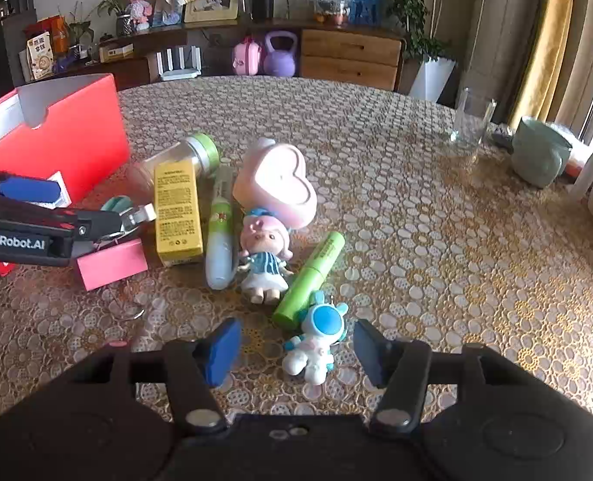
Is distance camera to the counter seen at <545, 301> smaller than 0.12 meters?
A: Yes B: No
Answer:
B
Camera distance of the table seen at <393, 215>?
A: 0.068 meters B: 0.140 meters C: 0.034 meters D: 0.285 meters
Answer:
D
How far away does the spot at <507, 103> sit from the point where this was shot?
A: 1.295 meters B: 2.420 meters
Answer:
A
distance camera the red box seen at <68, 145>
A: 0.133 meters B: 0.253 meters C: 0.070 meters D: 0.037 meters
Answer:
B
